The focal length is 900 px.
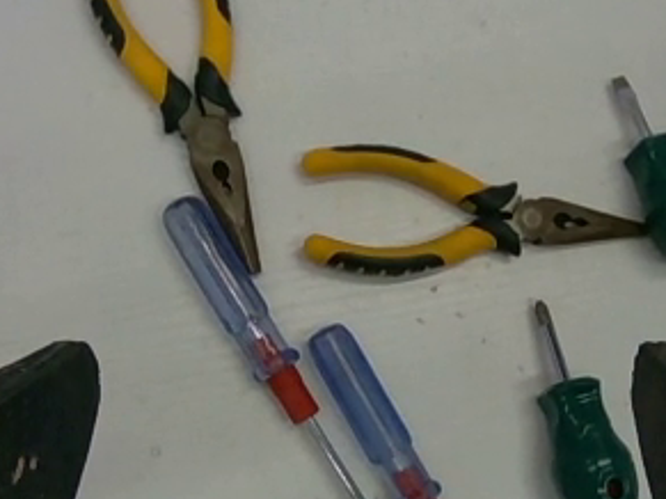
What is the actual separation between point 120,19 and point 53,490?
0.922 ft

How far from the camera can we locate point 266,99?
39.4cm

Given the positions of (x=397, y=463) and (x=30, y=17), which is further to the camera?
(x=30, y=17)

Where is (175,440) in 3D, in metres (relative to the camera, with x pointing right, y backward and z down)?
(-0.061, -0.354, 0.075)

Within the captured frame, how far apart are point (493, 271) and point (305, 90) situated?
11.5 cm

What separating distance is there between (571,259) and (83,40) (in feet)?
0.765

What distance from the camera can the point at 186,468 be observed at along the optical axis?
35.2 centimetres

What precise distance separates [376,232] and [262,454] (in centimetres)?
10.5

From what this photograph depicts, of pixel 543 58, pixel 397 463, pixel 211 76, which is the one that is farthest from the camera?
pixel 543 58

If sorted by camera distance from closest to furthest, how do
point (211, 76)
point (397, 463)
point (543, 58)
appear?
point (397, 463), point (211, 76), point (543, 58)

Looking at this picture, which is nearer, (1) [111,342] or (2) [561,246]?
(1) [111,342]

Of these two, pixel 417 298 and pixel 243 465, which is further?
pixel 417 298

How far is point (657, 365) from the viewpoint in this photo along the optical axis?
0.442ft

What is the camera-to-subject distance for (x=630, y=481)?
35.0cm

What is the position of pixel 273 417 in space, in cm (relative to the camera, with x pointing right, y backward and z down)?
(-2.3, -36.2, 6.8)

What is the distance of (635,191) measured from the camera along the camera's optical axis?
0.414 metres

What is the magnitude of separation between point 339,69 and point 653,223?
0.518ft

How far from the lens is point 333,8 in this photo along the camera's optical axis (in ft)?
1.349

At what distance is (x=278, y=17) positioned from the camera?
1.330 ft

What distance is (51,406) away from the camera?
0.134 metres

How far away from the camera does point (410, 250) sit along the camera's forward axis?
377 millimetres

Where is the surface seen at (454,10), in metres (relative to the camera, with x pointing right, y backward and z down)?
(0.058, -0.422, -0.113)

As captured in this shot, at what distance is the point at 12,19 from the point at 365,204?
0.167m
